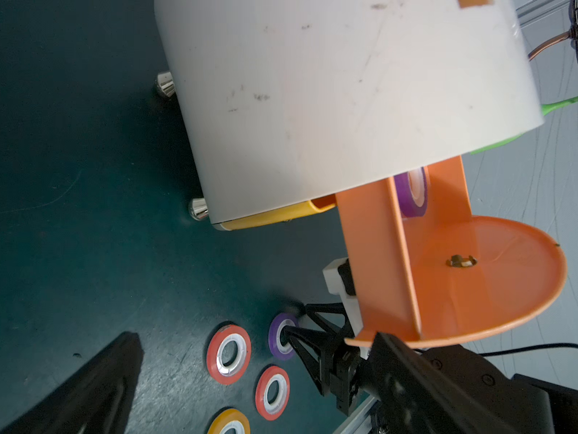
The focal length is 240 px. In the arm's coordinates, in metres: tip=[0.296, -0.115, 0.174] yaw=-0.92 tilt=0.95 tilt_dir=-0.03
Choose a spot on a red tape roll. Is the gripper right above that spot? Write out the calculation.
Red tape roll: pixel (231, 333)
Spot straight below the gripper: (138, 303)
Gap right in the picture ≈ 0.097 m
Gap up in the picture ≈ -0.038 m
Picture right, in the arm's axes = (cos(yaw), sin(yaw)) = (cos(-0.92), sin(-0.92)) = (0.606, -0.796)
Picture up, in the arm's axes = (-sin(yaw), cos(yaw)) = (0.796, 0.606)
Move = gap right × picture right + gap up × picture up = 0.097 × (0.606, -0.796) + (-0.038) × (0.796, 0.606) = (0.029, -0.100) m
New position = tip + move = (0.296, -0.115) + (0.029, -0.100) = (0.325, -0.215) m
Distance to move = √(0.029² + (-0.100)²) = 0.104 m
Lined up (within 0.02 m)? 0.104 ≥ 0.02, so no
